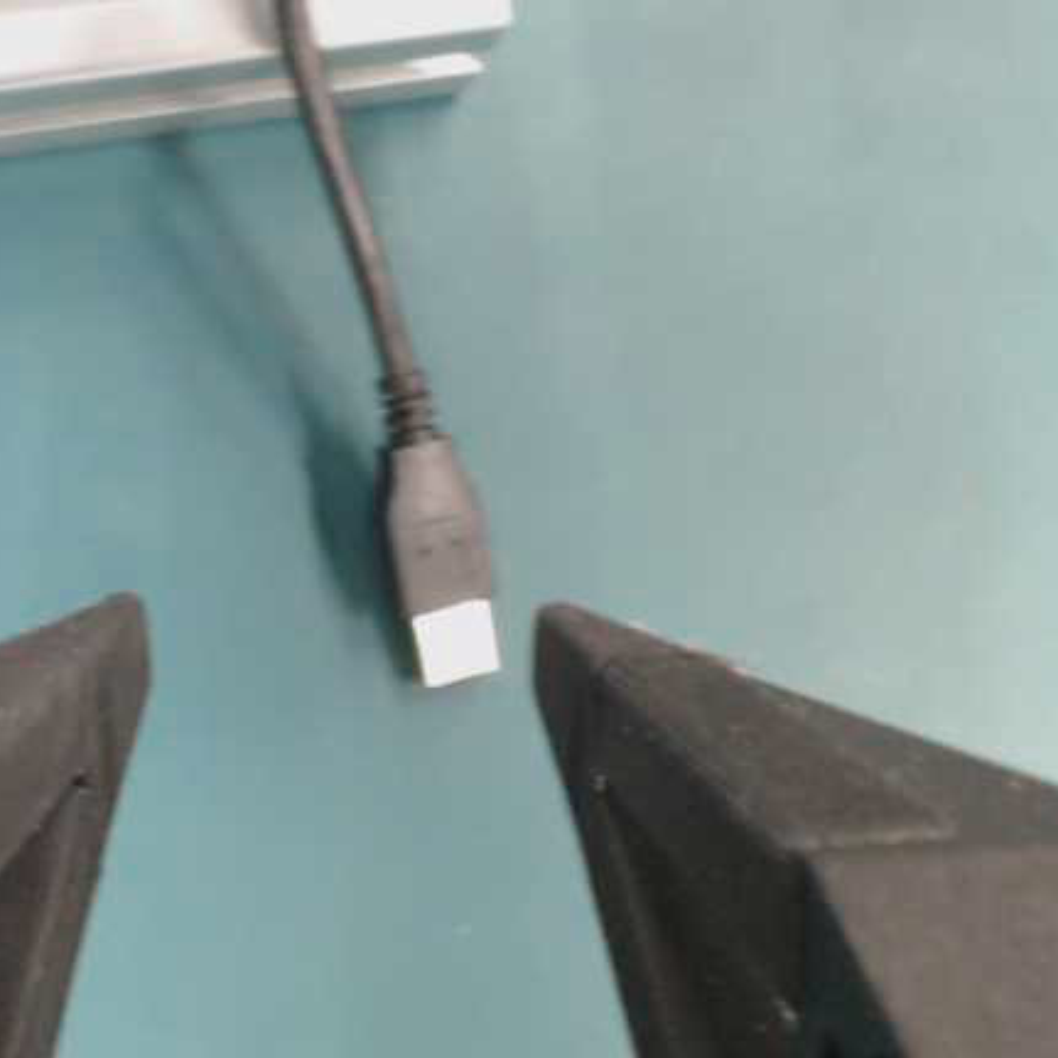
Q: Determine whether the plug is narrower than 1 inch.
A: Yes
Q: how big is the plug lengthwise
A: 1.6 inches
